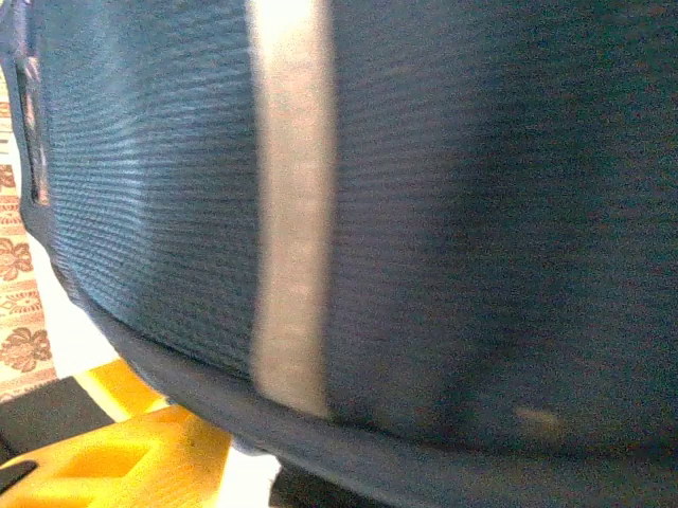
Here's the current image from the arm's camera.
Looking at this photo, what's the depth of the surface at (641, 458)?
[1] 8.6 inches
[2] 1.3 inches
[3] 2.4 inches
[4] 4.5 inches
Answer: [3]
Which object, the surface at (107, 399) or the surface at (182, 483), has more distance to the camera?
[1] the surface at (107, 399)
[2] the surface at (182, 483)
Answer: [1]
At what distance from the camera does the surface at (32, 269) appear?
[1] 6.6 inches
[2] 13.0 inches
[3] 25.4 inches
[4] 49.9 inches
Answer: [3]
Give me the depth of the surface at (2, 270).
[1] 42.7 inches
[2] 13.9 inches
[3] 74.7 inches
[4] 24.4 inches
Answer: [4]
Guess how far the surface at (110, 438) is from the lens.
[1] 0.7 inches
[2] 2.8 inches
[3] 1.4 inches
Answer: [2]
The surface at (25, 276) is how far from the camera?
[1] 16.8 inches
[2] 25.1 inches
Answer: [2]
